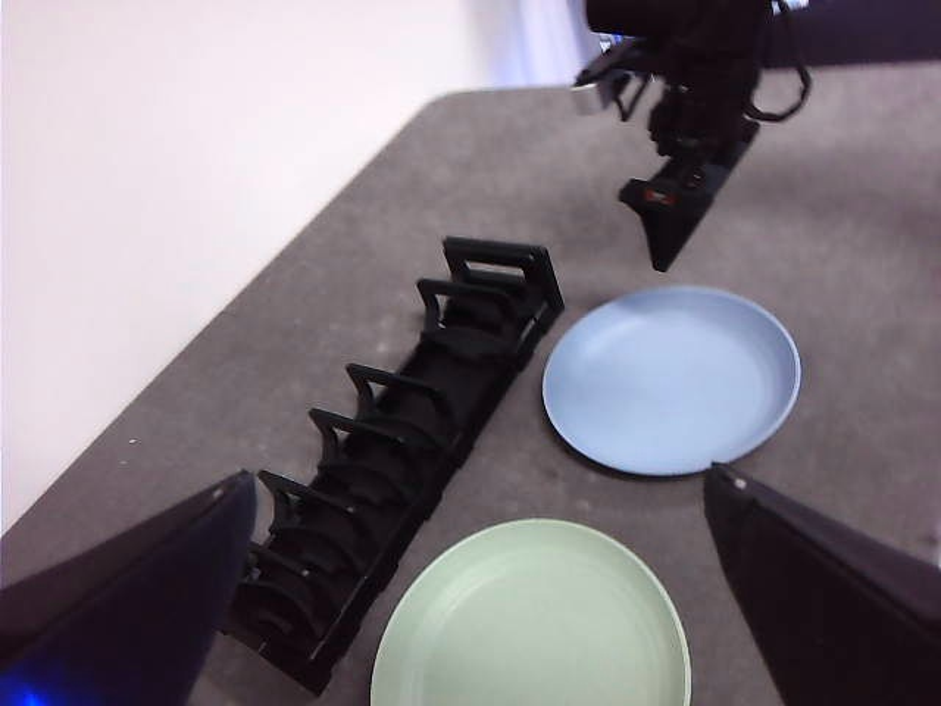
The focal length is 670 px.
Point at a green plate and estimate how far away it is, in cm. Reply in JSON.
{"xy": [537, 611], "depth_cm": 45.5}
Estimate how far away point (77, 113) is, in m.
0.680
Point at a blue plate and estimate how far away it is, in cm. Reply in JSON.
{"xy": [671, 381], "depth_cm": 55.8}
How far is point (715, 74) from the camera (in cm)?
47.7
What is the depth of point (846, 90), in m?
0.773
